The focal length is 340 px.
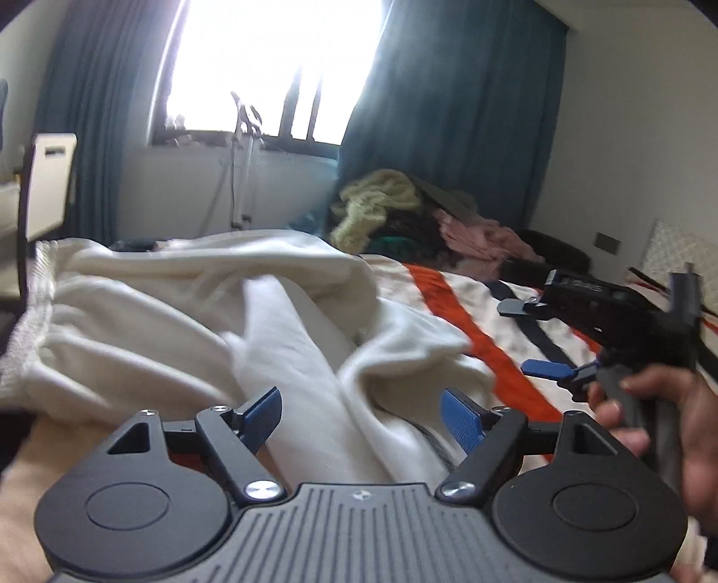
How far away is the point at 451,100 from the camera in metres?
1.634

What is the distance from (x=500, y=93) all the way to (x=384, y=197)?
117.3 cm

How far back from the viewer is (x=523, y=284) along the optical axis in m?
1.389

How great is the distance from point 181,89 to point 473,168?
182.2 cm

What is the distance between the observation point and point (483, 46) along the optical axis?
4.916 ft

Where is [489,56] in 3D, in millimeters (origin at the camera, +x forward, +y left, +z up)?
(1542, -784, 1605)

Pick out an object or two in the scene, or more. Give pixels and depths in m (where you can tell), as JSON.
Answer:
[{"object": "metal stand", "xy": [236, 164], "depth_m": 1.443}, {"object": "striped bed cover", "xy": [475, 323], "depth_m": 0.645}, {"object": "bright window", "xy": [269, 67]}, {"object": "blue curtain", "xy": [448, 112], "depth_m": 1.666}, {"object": "pale chair", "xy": [45, 189]}, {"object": "cream sweatshirt", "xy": [188, 323]}]

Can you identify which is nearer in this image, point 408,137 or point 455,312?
point 455,312

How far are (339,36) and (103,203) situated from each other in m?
1.630

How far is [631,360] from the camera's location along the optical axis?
0.203 m

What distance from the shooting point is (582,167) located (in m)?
1.692

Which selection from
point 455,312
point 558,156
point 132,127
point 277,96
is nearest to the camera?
point 455,312

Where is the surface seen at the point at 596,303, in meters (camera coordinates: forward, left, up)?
(0.206, -0.172, 0.006)

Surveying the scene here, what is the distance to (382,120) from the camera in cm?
158.3

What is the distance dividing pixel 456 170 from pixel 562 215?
31.50 inches

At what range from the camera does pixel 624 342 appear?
0.675 feet

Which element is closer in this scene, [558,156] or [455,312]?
[455,312]

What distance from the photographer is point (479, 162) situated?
1.871 m
